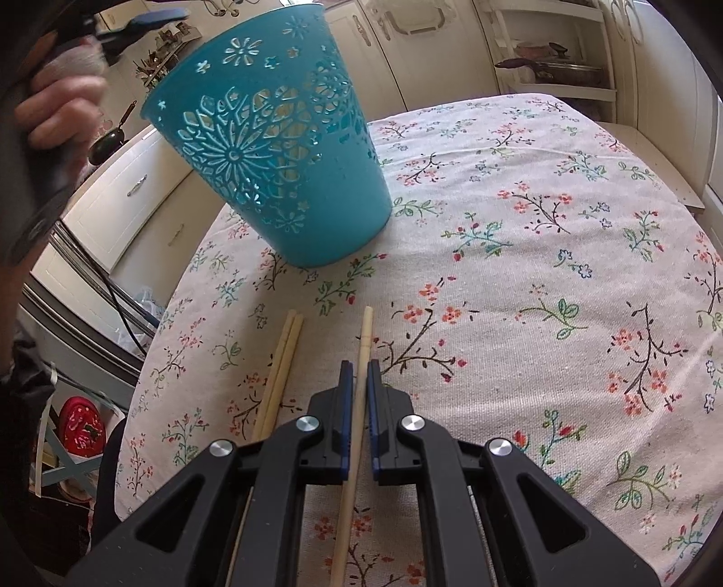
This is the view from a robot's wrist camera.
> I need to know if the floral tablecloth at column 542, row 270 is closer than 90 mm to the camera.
no
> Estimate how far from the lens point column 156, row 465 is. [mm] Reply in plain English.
The estimated depth of point column 156, row 465 from the camera is 138 mm.
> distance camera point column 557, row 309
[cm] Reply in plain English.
Point column 557, row 309 is at a depth of 10.7 cm.
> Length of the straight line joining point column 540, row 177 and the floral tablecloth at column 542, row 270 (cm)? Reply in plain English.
The estimated distance from the floral tablecloth at column 542, row 270 to point column 540, row 177 is 9.3 cm.
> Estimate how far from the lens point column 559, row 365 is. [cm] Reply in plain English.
The depth of point column 559, row 365 is 9.3 cm.
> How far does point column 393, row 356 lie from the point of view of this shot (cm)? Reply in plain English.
From where the picture was taken, point column 393, row 356 is about 13.1 cm away.
